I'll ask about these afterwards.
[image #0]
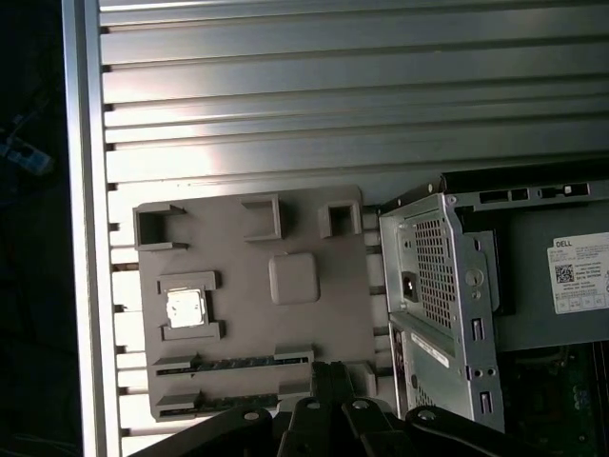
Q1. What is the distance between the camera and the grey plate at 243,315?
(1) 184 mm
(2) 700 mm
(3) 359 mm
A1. 3

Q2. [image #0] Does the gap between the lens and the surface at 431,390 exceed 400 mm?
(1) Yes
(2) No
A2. 2

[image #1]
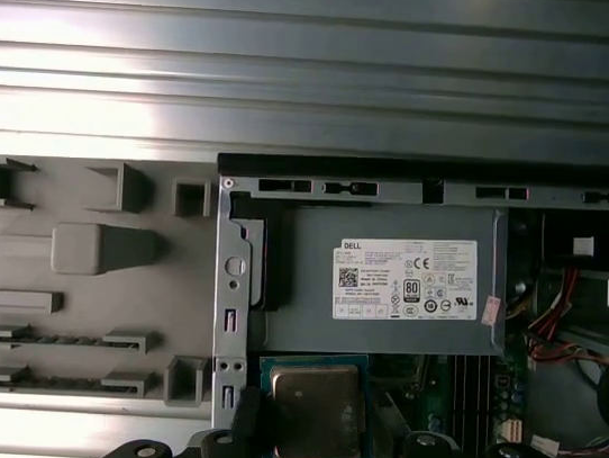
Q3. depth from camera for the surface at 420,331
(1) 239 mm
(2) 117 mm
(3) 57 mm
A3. 1

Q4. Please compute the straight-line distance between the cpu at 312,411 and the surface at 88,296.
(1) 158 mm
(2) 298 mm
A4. 2

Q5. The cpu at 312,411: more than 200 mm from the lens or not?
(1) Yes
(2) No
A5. 2

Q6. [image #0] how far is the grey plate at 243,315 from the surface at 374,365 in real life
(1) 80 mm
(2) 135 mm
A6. 2

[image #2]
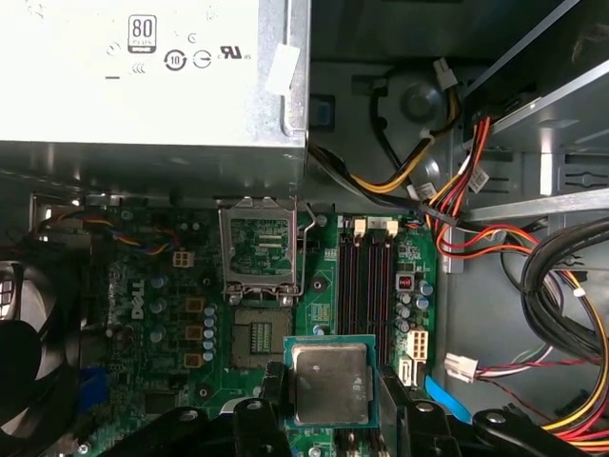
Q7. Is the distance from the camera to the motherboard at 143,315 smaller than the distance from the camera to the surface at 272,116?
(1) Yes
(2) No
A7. 2

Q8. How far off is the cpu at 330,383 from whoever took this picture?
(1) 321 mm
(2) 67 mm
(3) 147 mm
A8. 3

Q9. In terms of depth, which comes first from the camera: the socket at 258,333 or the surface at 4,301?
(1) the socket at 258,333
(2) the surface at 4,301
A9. 2

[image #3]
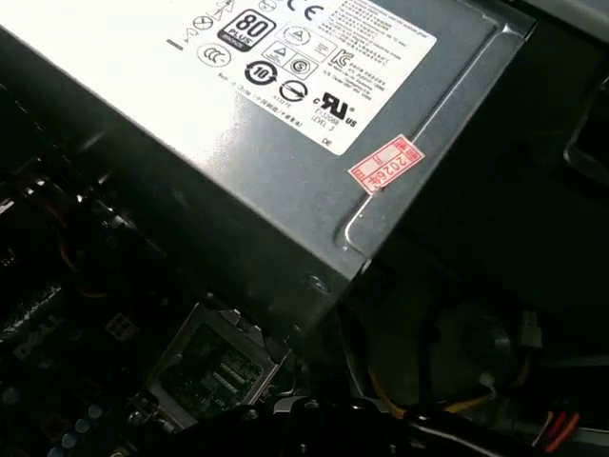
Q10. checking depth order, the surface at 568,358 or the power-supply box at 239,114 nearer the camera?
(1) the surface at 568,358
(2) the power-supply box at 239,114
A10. 2

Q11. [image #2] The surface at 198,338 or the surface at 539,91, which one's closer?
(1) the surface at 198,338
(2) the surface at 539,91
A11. 2

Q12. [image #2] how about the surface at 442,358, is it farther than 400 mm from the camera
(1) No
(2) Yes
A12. 1

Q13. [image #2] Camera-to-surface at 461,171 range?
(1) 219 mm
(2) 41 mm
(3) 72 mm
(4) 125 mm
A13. 1

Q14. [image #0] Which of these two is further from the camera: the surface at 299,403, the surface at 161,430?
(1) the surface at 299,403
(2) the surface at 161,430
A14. 2

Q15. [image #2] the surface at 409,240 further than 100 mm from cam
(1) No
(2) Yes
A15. 2

